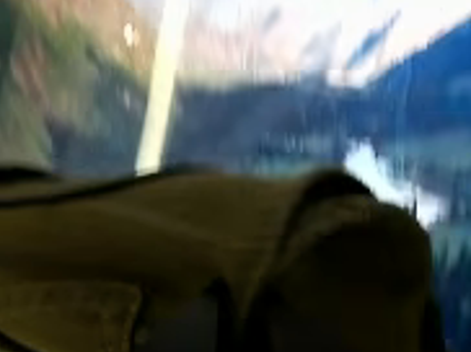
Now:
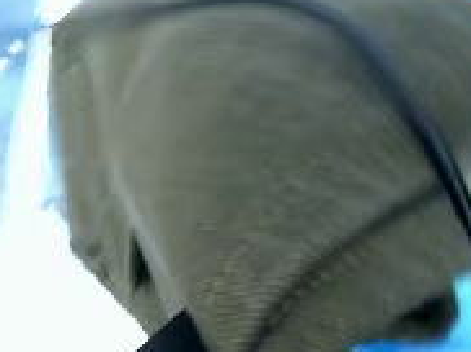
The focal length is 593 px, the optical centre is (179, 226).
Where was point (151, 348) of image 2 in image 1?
on the gripper
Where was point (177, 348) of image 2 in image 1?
on the gripper
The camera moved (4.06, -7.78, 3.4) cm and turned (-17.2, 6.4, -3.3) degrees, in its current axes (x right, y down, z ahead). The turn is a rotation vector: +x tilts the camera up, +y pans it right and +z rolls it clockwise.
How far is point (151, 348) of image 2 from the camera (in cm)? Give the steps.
Match in image 1: it moves with the camera, so can't triangulate
Estimated depth ≈ 12.1 cm
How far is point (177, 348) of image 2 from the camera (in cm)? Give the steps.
Match in image 1: it moves with the camera, so can't triangulate
Estimated depth ≈ 12.1 cm
